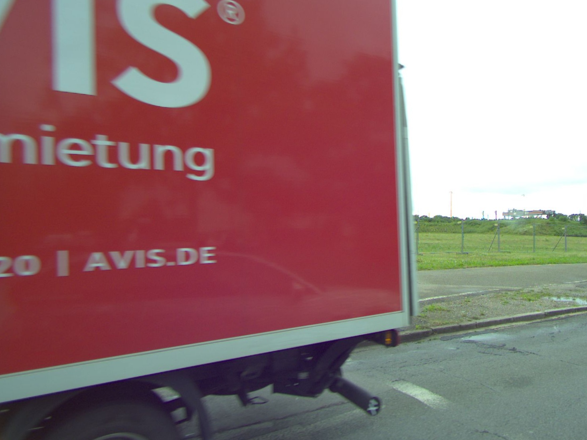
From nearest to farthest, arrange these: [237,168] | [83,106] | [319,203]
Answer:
[83,106] < [237,168] < [319,203]

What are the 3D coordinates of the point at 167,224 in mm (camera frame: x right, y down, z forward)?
(-598, 22, 1922)

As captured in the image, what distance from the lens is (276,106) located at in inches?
84.9

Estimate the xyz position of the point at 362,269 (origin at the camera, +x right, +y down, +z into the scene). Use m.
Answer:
(0.42, 0.29, 2.36)

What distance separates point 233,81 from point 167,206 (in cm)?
70

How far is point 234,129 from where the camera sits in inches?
81.0

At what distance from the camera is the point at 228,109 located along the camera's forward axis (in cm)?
204

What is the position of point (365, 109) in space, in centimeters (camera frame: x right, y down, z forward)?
(45, -67, 244)

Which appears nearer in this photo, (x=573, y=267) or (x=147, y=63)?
(x=147, y=63)

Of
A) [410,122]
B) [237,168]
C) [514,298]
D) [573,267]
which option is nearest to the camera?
[237,168]

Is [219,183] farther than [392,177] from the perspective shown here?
No

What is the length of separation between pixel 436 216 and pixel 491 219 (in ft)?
1.78

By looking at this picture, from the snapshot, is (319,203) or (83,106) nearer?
(83,106)

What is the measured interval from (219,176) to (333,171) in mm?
679

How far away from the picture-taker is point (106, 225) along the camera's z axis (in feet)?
5.91

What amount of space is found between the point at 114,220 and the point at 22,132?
0.48 meters

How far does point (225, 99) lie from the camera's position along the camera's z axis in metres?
2.04

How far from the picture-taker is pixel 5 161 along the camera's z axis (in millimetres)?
1669

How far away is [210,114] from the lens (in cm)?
200

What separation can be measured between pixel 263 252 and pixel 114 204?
74 cm

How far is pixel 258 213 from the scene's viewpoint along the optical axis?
2099 mm

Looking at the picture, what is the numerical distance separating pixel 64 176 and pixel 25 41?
55cm

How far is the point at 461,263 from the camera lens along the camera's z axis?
273 cm
